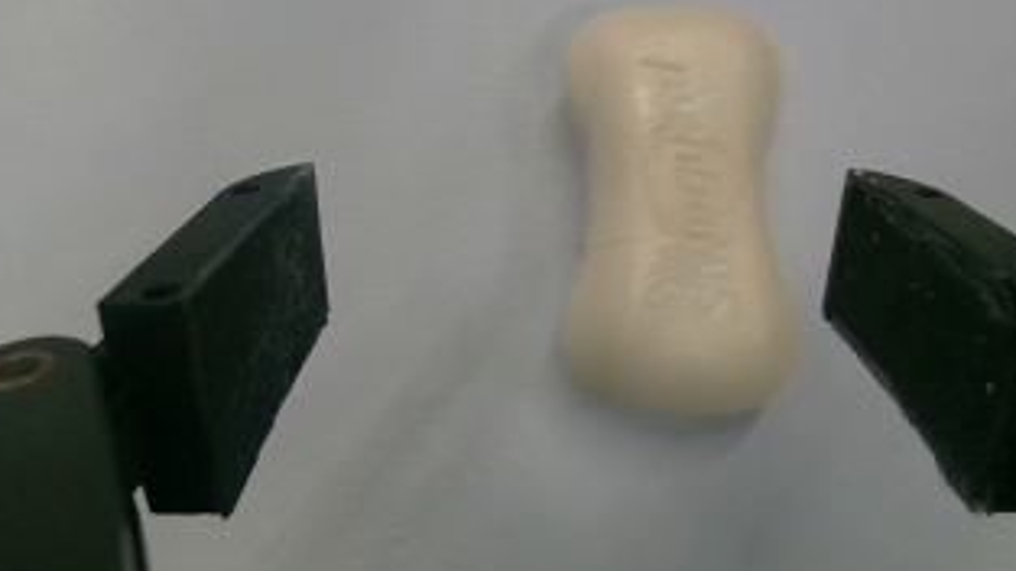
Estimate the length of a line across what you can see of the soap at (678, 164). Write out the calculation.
Actual size ≈ 8.9 cm
Edge pixels: (678, 8), (678, 413)
Size in pixels = 413 - 8 = 405 px
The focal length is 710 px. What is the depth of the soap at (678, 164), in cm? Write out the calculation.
Distance from the camera = focal length · actual size / size in pixels = 710 · 8.9 / 405 = 15.6 cm
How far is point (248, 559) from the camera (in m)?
0.157
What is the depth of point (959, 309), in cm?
7.8
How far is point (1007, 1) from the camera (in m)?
0.195
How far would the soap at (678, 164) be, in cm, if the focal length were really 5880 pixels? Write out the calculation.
Distance from the camera = focal length · actual size / size in pixels = 5880 · 8.9 / 405 = 129.2 cm
